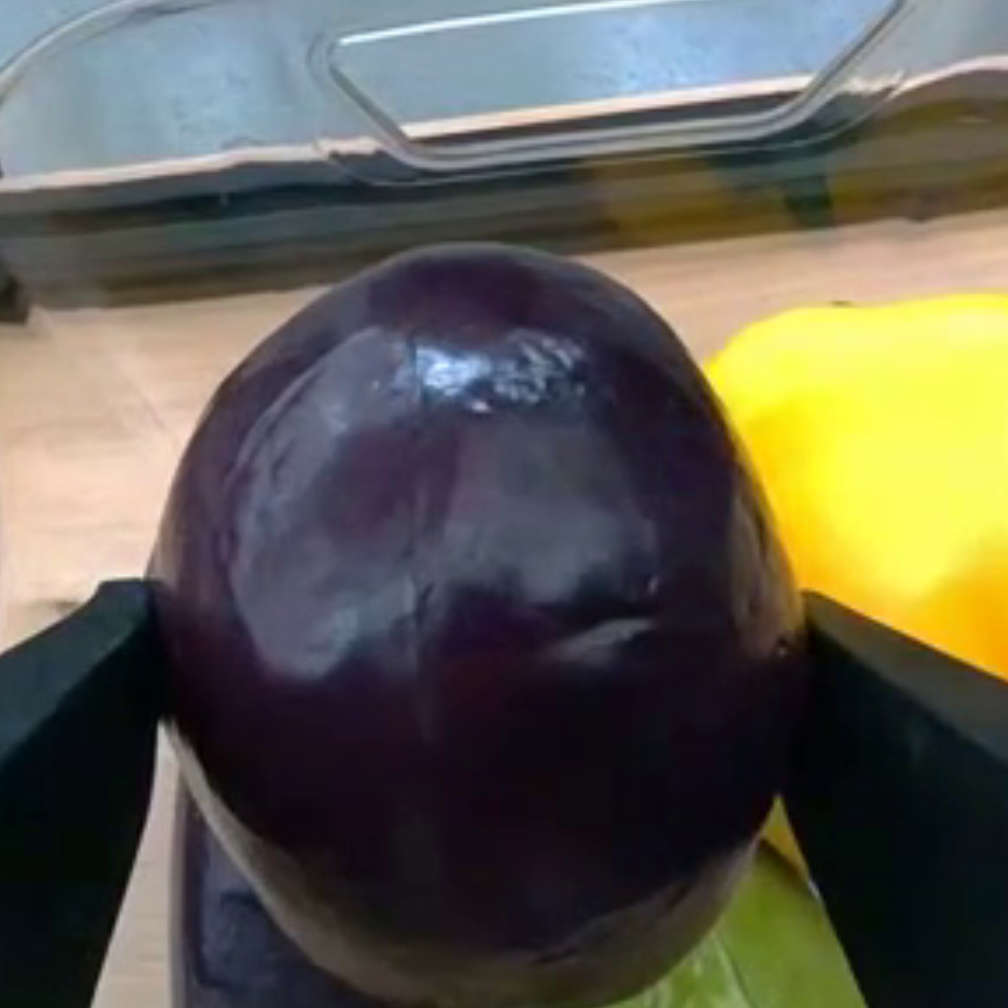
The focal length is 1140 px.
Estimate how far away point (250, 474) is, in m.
0.097
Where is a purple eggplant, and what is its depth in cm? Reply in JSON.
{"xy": [474, 659], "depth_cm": 8.7}
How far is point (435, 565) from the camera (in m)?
0.088
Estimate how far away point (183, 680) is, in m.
0.098
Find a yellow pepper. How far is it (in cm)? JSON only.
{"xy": [999, 502], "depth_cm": 14.0}
